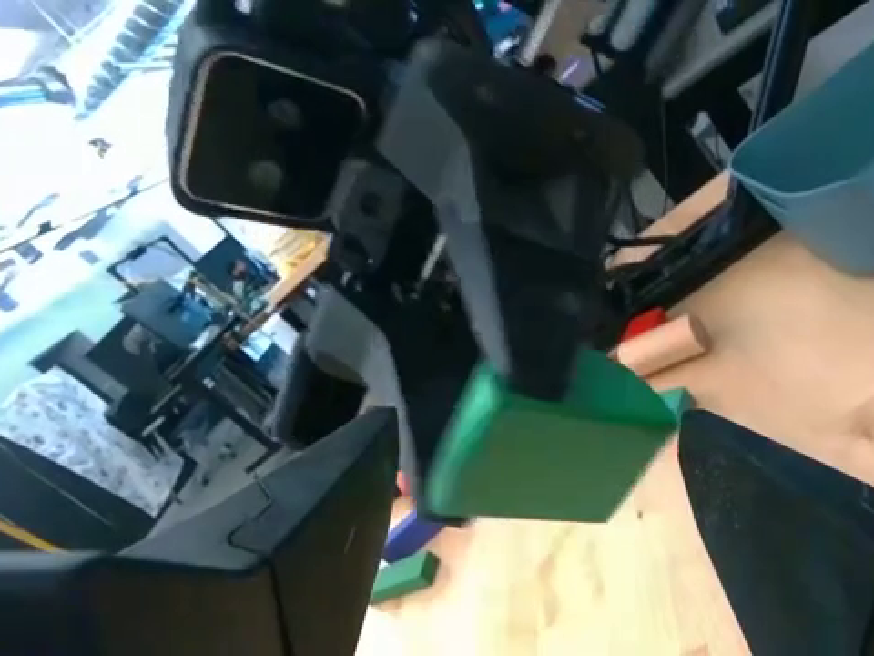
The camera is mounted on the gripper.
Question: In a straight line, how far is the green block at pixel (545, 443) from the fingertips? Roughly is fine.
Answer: About 0.01 metres straight-line.

